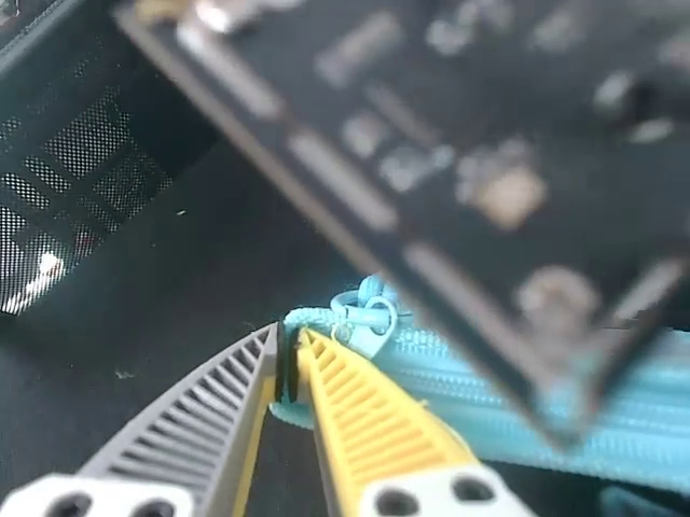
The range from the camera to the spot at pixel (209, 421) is 8.9 cm.
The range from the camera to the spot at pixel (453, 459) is 7.9 cm.
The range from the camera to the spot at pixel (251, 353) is 11.8 cm.
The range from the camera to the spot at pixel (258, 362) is 11.0 cm.
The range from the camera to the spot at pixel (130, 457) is 8.1 cm.
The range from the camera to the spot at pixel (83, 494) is 6.9 cm.
